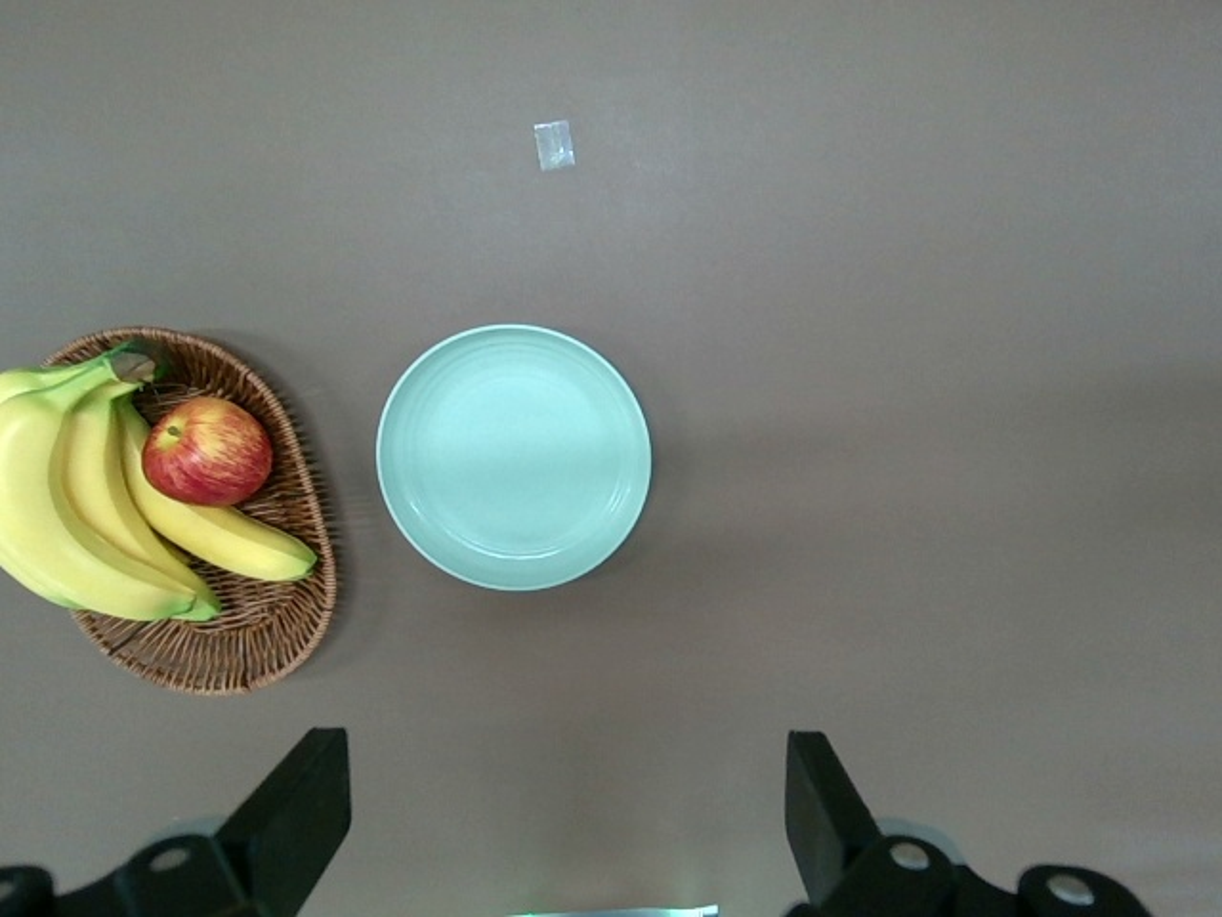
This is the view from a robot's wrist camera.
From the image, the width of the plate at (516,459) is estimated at twenty centimetres.
